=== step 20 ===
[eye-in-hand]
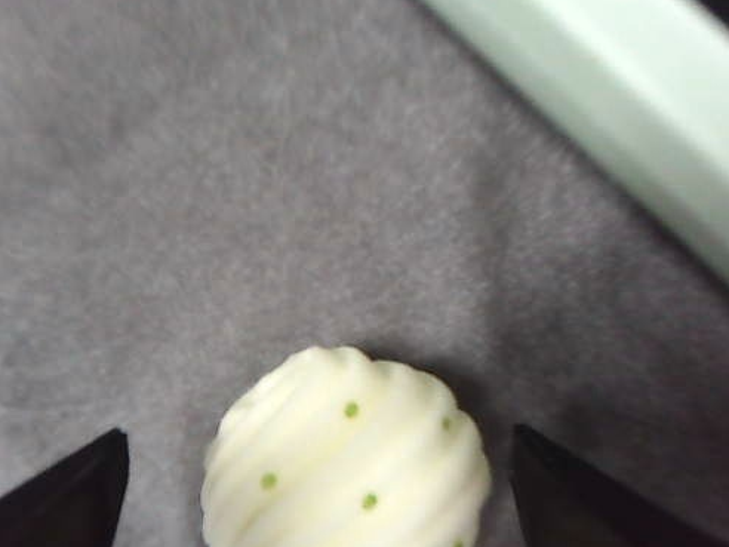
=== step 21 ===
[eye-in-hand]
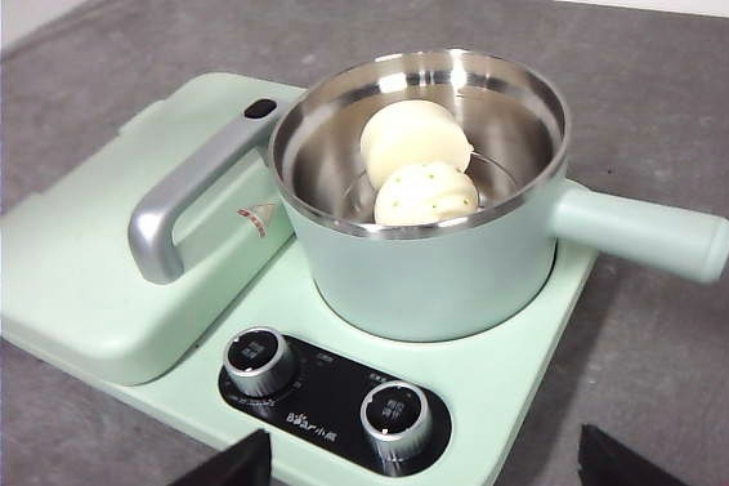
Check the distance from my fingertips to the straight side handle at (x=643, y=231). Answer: ~19 cm
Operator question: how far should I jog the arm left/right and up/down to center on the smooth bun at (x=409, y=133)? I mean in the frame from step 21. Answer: left: 1 cm; up: 4 cm
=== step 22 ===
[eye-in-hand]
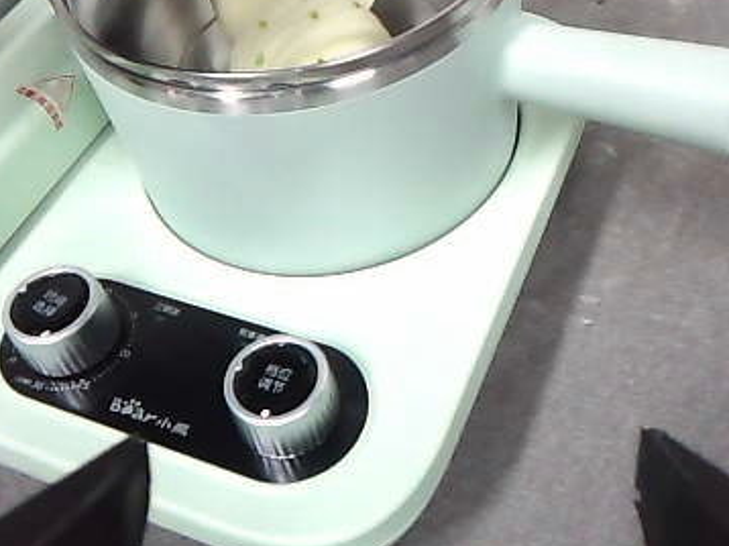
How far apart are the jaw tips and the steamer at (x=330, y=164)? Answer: ~17 cm
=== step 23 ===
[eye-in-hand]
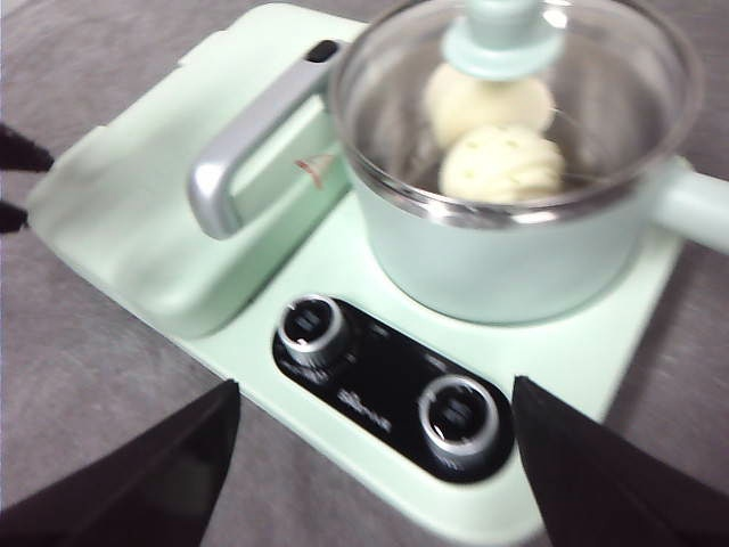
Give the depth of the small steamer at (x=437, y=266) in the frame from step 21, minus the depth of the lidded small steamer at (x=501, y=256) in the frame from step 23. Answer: 6 cm
